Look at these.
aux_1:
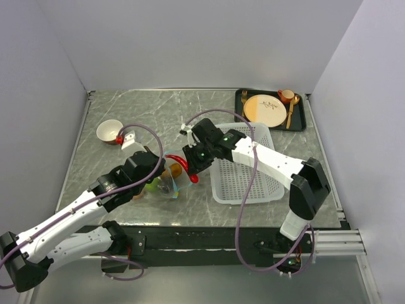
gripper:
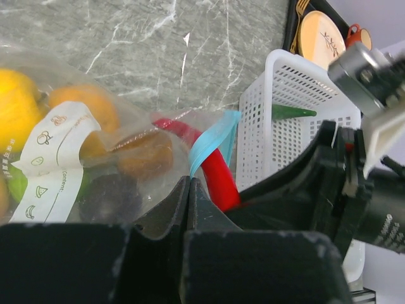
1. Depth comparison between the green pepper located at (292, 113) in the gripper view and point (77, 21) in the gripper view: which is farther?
The green pepper located at (292, 113) in the gripper view.
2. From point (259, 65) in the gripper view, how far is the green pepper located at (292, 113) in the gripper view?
11.6 centimetres.
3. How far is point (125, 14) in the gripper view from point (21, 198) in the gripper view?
27.3 centimetres.
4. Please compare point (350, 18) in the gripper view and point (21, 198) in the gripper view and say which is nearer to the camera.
Point (21, 198) in the gripper view.
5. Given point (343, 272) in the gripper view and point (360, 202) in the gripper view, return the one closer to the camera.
Point (343, 272) in the gripper view.
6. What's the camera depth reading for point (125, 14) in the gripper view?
34.6 centimetres.
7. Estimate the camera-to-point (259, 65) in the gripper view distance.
48.9 centimetres.
